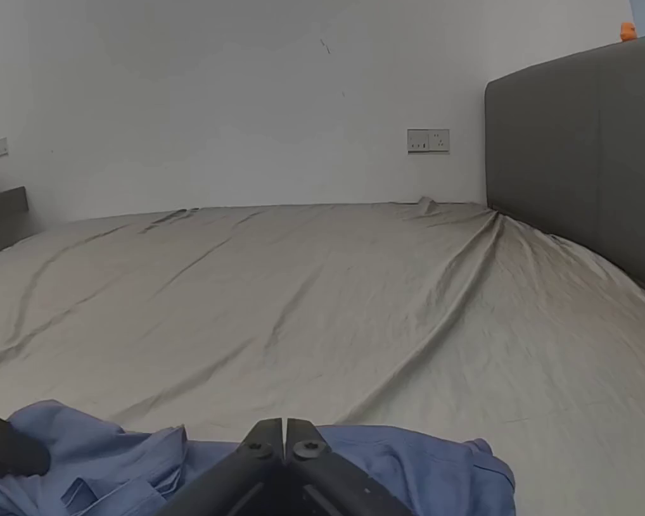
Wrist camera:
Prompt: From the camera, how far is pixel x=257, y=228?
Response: 43.4 in, roughly.

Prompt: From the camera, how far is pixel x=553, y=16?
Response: 45.3 in, roughly.

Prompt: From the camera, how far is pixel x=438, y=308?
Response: 21.6 in, roughly.

